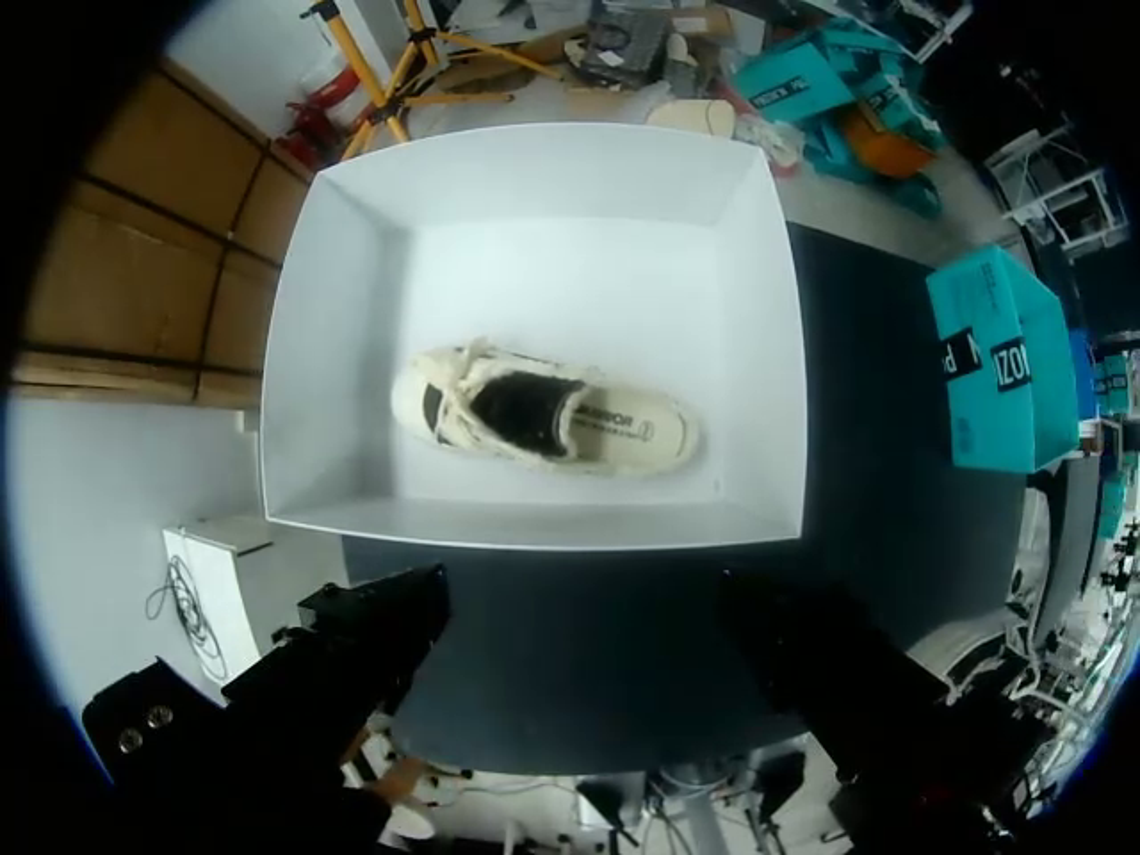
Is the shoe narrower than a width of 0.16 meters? Yes.
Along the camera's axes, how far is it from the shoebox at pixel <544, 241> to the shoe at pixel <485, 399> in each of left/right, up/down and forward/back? Left by 0.034 meters / down by 0.170 meters / back by 0.068 meters.
